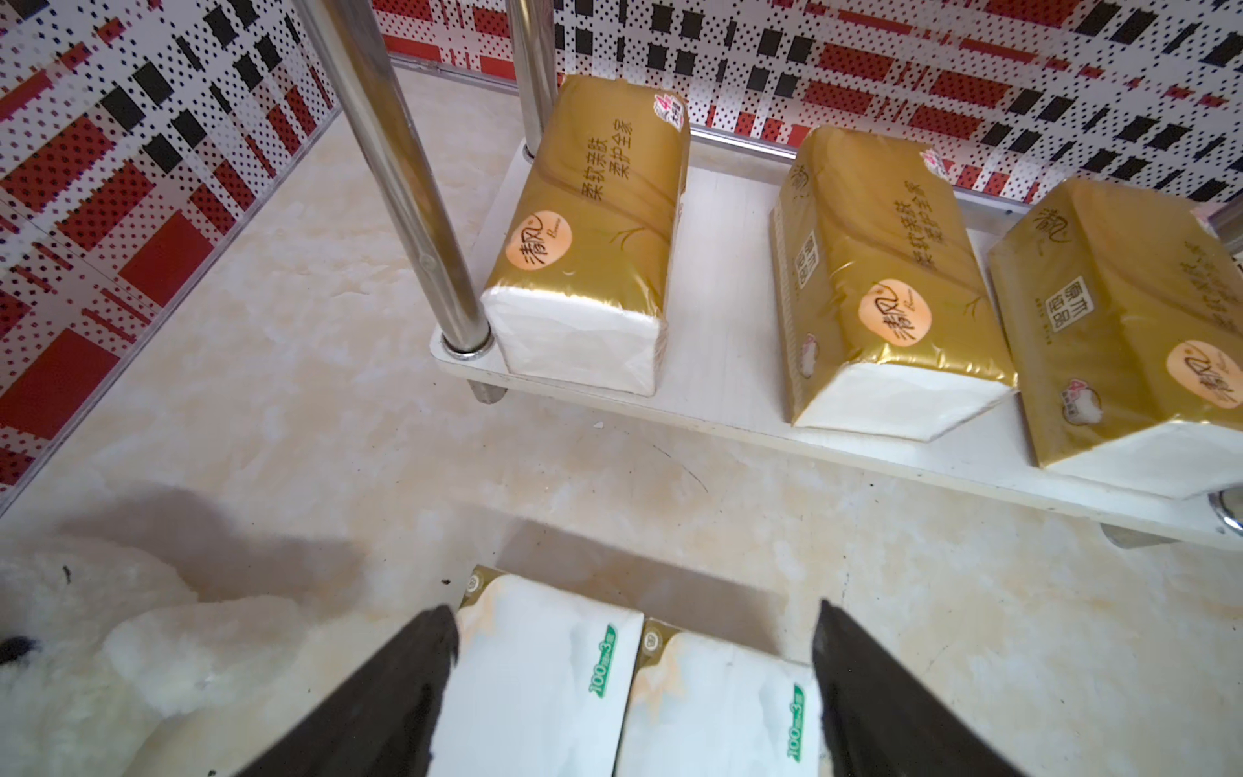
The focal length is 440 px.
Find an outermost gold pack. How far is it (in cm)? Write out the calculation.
Position in the image: (1120, 284)
Edges: (1117, 184), (1117, 484)
Size in the image = 484 - 184 = 300 px
Actual size ~ 16.4 cm
Distance from the camera = focal length * actual size / size in the image = 440 * 16.4 / 300 = 24.1 cm
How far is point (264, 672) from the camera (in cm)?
18.6
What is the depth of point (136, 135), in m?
0.33
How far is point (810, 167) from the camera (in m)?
0.26
